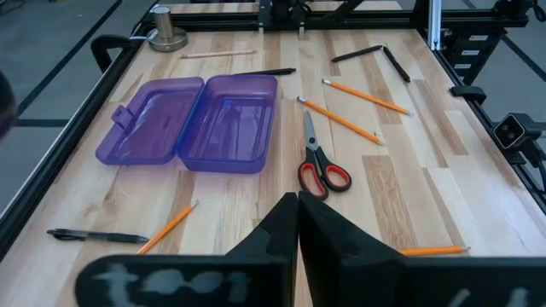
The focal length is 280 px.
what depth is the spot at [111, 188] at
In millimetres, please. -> 418 millimetres.
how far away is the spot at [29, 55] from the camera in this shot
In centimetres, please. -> 234.7 centimetres.
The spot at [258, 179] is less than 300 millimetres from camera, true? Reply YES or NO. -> NO.
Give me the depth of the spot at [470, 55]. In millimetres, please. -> 783 millimetres.
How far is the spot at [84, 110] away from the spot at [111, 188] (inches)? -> 8.0 inches.
